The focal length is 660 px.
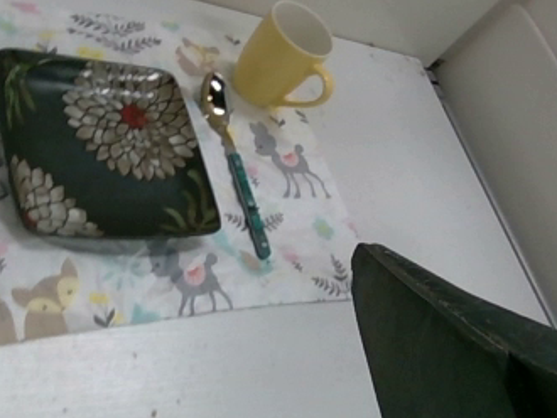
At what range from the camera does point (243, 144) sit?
2.323 feet

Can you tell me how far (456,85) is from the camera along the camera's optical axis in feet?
3.50

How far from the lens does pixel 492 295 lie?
83.4 centimetres

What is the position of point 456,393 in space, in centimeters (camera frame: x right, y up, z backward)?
(2.5, -2.7, -10.2)

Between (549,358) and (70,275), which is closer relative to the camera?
(549,358)

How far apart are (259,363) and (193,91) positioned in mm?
297

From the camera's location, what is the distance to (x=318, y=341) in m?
0.63

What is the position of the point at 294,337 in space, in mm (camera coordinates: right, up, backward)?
(13, -117, -615)

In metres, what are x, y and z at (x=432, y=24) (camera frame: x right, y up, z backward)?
(0.220, 0.269, -0.990)

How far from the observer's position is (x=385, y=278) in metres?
0.13

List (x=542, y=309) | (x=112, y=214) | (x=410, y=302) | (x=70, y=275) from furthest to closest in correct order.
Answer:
(x=542, y=309)
(x=112, y=214)
(x=70, y=275)
(x=410, y=302)

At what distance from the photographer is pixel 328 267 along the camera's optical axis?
690 mm

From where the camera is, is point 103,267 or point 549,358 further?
point 103,267

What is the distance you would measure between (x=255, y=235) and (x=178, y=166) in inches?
3.99

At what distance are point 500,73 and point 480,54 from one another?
0.05 metres

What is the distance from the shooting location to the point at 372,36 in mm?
973

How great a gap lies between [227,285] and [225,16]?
37.5 centimetres

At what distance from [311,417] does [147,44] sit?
41.1 cm

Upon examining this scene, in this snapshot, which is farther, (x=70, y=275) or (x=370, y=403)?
(x=370, y=403)

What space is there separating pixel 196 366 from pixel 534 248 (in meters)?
0.59

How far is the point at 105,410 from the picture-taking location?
474mm

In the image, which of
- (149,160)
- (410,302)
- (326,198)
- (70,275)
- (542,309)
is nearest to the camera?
(410,302)

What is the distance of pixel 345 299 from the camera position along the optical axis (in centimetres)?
67.9
